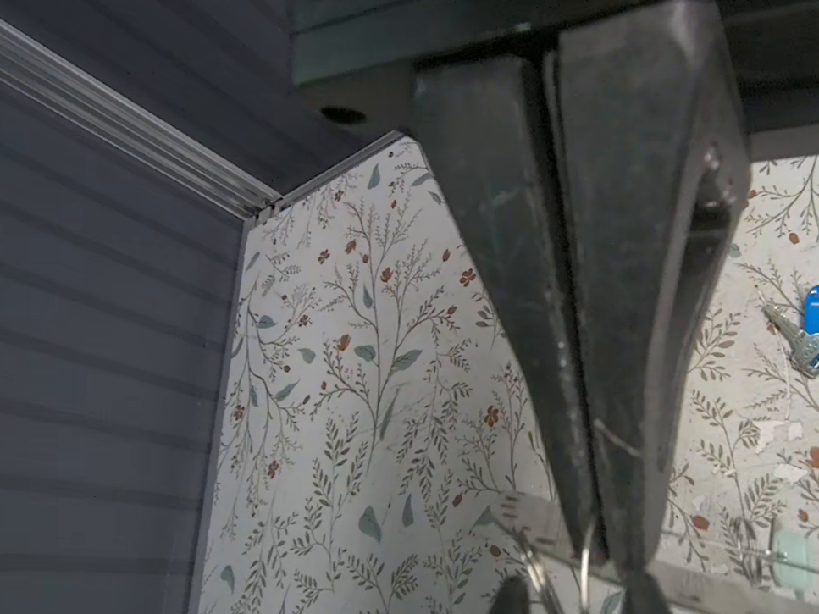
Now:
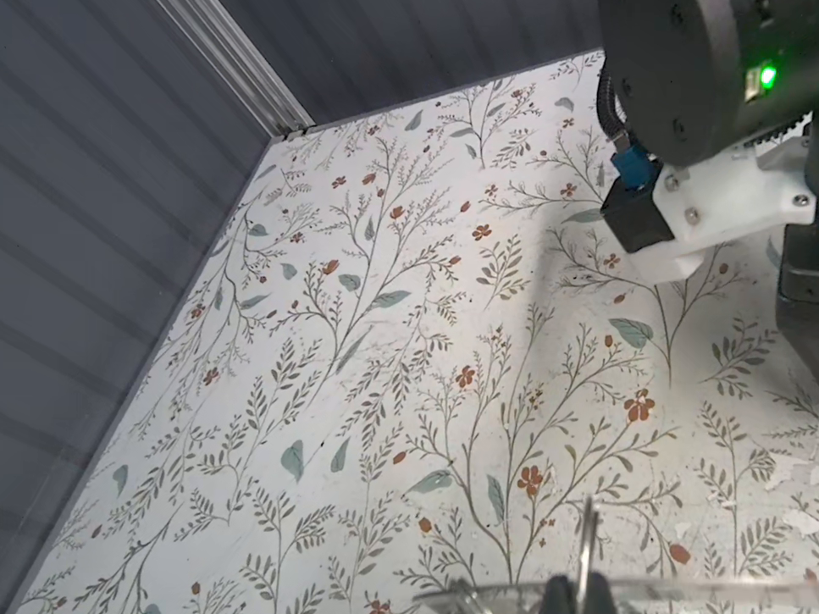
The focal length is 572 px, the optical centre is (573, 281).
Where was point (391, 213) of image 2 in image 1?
[381, 277]
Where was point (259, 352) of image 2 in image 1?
[307, 437]
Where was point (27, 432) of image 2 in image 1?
[136, 564]
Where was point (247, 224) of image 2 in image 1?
[254, 317]
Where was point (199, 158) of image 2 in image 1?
[188, 269]
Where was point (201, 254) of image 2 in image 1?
[221, 355]
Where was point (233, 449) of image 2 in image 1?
[315, 528]
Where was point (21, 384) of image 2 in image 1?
[116, 528]
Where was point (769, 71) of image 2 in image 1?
moved
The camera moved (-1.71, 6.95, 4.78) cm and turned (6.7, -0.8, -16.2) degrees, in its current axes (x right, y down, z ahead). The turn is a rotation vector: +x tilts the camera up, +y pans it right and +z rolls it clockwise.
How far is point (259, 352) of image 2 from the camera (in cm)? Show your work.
In image 1: (307, 437)
Lens distortion: small, but non-square pixels can throw off triangulation
Depth ≈ 47.8 cm
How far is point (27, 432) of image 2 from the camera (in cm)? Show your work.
In image 1: (136, 564)
Lens distortion: small, but non-square pixels can throw off triangulation
Depth ≈ 46.1 cm
